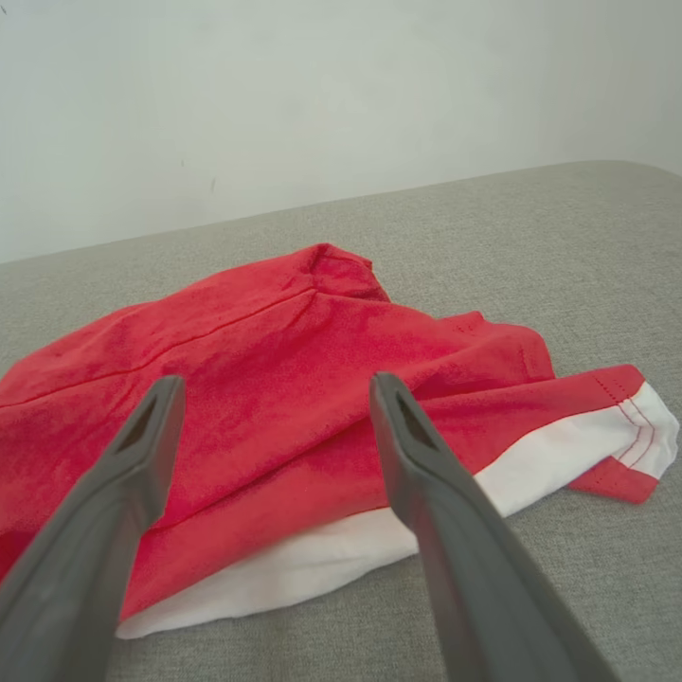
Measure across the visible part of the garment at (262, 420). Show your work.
Actual span ~ 17.4 cm
Edge pixels: (219, 273), (313, 596)
Span in pixels = sqrt((313 - 219)**2 + (596 - 273)**2) = 336 px
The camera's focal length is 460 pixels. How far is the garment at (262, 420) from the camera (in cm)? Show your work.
Depth = focal length * actual span / span in pixels = 460 * 17.4 / 336 = 23.8 cm
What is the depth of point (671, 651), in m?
0.16
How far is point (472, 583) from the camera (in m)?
0.06
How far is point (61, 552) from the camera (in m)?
0.07
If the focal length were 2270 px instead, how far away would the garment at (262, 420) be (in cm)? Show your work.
Depth = focal length * actual span / span in pixels = 2270 * 17.4 / 336 = 117.6 cm
